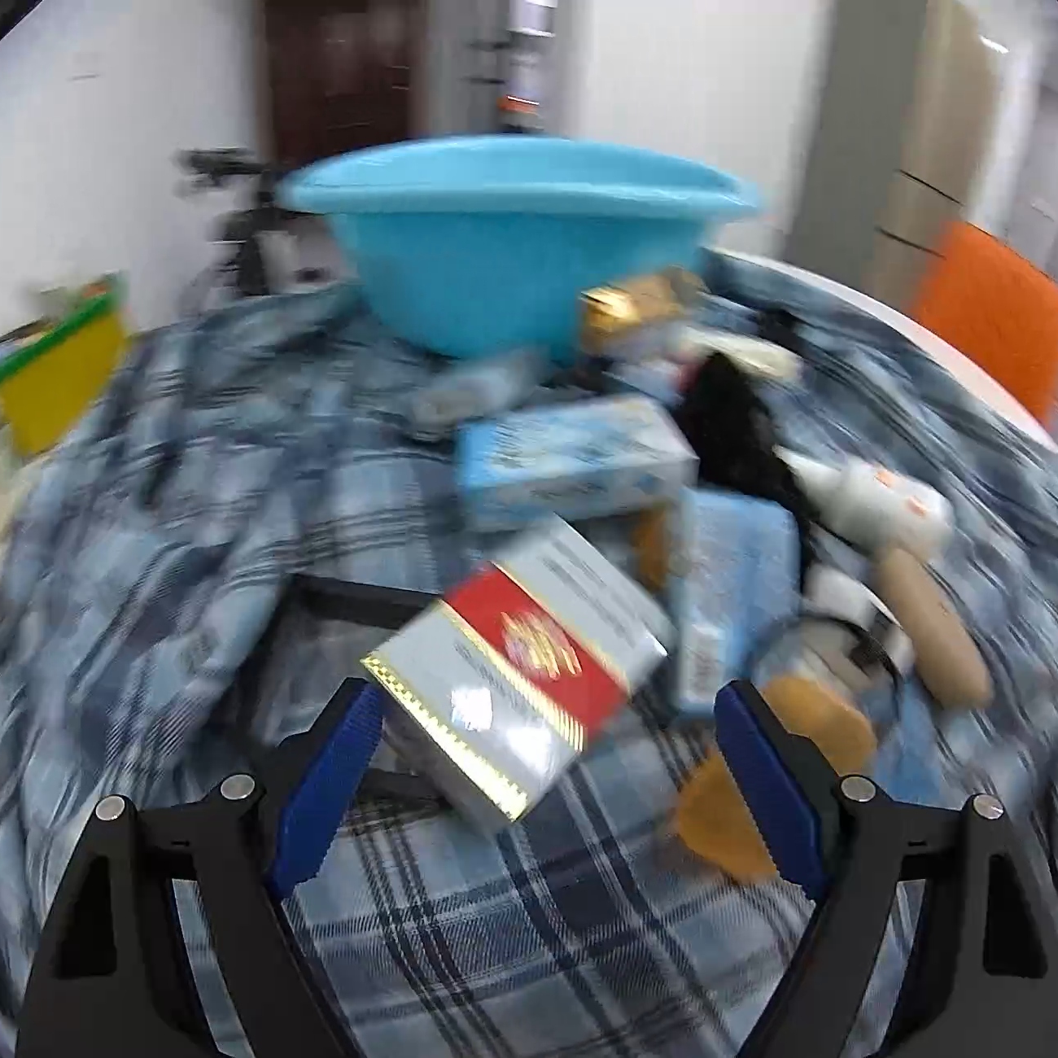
**Question:** Down or up in the picture: which way must the blue basin located at (515, 243) go to end up at the red-and-silver box located at (524, 660)?
**Answer:** Down

**Question:** Say whether the blue basin located at (515, 243) appears up or down from the light blue box located at (572, 464) in the image.
**Answer:** Up

**Question:** Given that the plaid cloth located at (167, 505) won't move, must the red-and-silver box located at (524, 660) go left or right to reach it?
**Answer:** Left

**Question:** The light blue box located at (572, 464) is the destination. Which way should the plaid cloth located at (167, 505) be pushed: left or right?
**Answer:** Right

**Question:** Judging by depth from the camera, is the plaid cloth located at (167, 505) farther or closer than the red-and-silver box located at (524, 660)?
**Answer:** Farther

**Question:** With the plaid cloth located at (167, 505) as reference, answer right or left: where is the blue basin located at (515, 243) in the image?
**Answer:** Right

